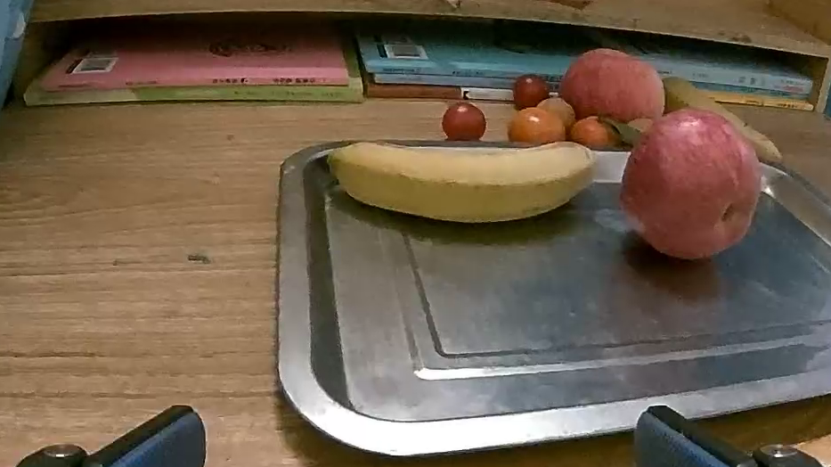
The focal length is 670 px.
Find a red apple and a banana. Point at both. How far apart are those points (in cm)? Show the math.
Red apple: pixel (691, 174), depth ~ 25.4 cm
Banana: pixel (474, 186), depth ~ 28.3 cm
Gap across the image ~ 8.7 cm
Depth gap = 28.3 - 25.4 = 2.9 cm
Distance = sqrt(gap across the image**2 + depth gap**2) = sqrt(8.7**2 + 2.9**2) = 9.2 cm
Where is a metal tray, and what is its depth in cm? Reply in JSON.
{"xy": [419, 335], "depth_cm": 23.1}
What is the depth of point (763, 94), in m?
0.538
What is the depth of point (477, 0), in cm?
44.6
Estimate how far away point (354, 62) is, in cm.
46.7
